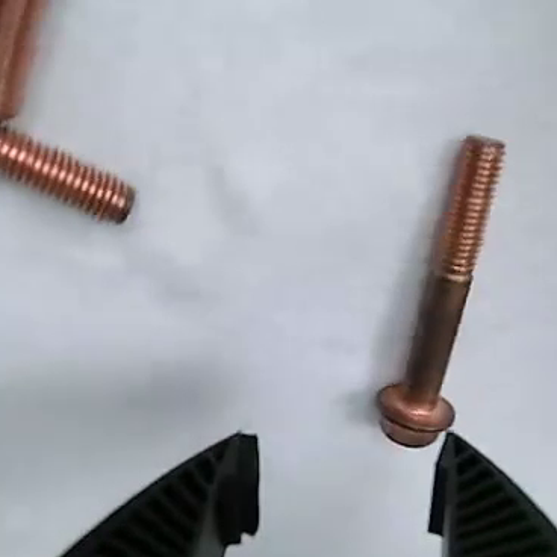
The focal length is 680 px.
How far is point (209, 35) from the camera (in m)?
0.132
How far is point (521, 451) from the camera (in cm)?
20.2
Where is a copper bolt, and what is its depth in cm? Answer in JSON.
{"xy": [442, 292], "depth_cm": 16.0}
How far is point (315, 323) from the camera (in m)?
0.169
